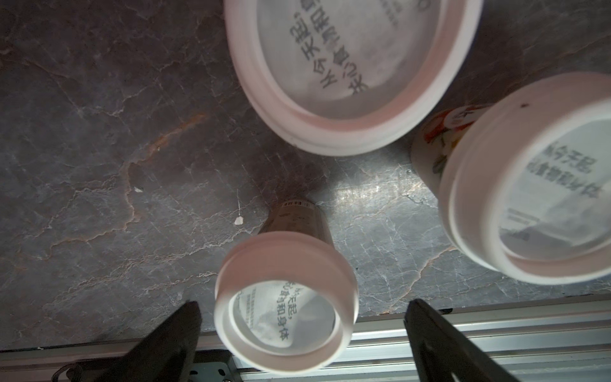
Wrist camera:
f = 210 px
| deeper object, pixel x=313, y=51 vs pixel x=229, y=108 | pixel x=229, y=108 |
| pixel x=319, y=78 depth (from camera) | 71mm |
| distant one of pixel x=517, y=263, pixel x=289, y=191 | pixel x=289, y=191 |
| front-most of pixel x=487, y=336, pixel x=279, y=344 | pixel x=279, y=344 |
